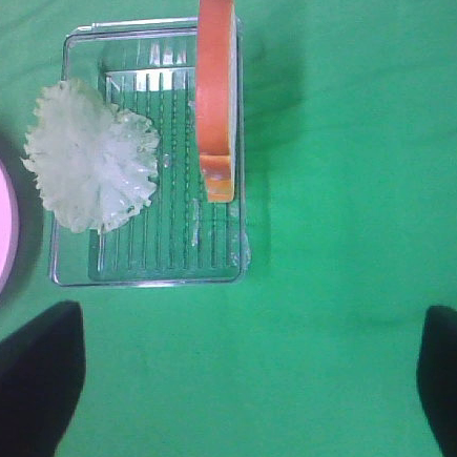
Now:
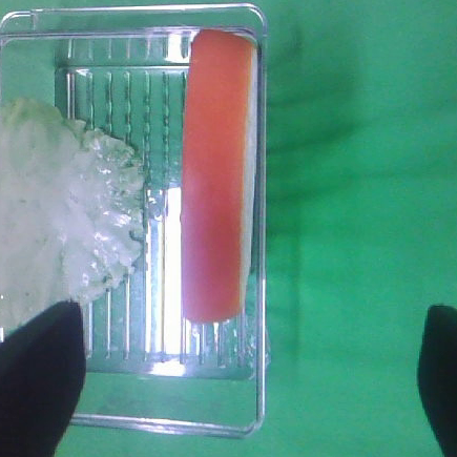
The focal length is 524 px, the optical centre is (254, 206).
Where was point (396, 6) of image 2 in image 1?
[326, 24]
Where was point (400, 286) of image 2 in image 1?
[340, 202]
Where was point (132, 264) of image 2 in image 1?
[149, 198]
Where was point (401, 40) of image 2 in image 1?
[330, 44]
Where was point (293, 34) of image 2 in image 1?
[260, 43]
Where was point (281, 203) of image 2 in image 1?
[254, 151]
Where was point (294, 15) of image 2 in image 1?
[260, 32]
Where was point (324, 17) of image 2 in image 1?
[279, 32]
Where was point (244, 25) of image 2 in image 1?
hidden
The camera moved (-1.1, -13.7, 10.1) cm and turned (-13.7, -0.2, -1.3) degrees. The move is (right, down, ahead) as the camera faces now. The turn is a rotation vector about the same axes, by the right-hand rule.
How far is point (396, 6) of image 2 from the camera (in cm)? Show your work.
Same point in image 1: (326, 24)
Lens distortion: small
With the camera's turn undone = (326, 24) rotated by (13.7, 0.2, 1.3) degrees = (343, -130)
Parallax in y = -130 − 6 = -136 px
Pixels from centre = -130 − 206 = -336 px
Depth = (focal length × move down − pixels from centre × move ahead) / parallax = (524 × (-13.7) − (-336) × 10.1) / (-136) = (-7178.8 − (-3393.6)) / (-136) = -3785.2 / (-136) = 27.8 cm
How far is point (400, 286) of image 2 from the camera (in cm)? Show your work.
Same point in image 1: (340, 202)
Lens distortion: small
With the camera's turn undone = (340, 202) rotated by (13.7, 0.2, 1.3) degrees = (346, 76)
Parallax in y = 76 − 286 = -210 px
Pixels from centre = 76 − 206 = -130 px
Depth = (focal length × move down − pixels from centre × move ahead) / parallax = (524 × (-13.7) − (-130) × 10.1) / (-210) = (-7178.8 − (-1313)) / (-210) = -5865.8 / (-210) = 27.9 cm
